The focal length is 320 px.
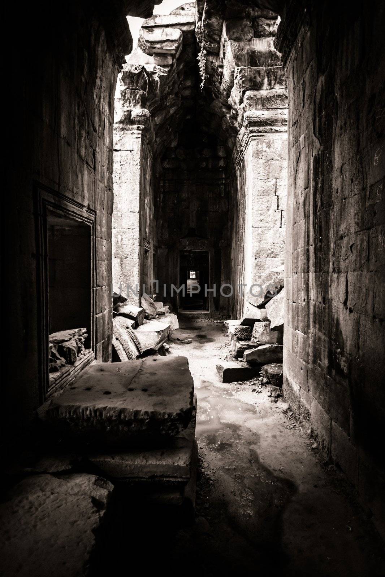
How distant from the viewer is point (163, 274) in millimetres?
12320

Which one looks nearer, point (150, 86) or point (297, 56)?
point (297, 56)

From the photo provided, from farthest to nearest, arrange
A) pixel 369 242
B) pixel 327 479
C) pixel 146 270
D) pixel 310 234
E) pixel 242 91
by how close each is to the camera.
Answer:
1. pixel 146 270
2. pixel 242 91
3. pixel 310 234
4. pixel 327 479
5. pixel 369 242

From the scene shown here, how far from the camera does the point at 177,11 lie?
7992mm

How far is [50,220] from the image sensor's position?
334cm

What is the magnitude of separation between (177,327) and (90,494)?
316 inches

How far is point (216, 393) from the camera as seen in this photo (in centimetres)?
509

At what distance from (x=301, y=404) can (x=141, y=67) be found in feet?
25.3

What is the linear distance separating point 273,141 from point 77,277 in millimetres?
5652

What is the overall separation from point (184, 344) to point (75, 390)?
242 inches

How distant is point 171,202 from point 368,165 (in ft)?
34.1

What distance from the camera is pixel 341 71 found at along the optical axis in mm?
2896

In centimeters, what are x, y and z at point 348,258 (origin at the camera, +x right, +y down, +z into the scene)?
(136, -26, 276)

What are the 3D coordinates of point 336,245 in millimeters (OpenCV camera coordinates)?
(1367, -413, 3020)

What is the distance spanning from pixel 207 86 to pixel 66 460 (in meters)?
9.40

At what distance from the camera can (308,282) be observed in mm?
3766

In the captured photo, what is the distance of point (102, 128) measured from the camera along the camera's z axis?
426cm

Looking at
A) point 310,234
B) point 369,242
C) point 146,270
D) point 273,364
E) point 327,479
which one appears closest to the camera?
point 369,242

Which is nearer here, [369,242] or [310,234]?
[369,242]

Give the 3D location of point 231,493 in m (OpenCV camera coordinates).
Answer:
(0.34, 1.77, 2.74)

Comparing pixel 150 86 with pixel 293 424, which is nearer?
pixel 293 424

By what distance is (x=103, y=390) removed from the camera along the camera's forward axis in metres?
2.53

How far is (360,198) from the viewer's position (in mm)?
2562
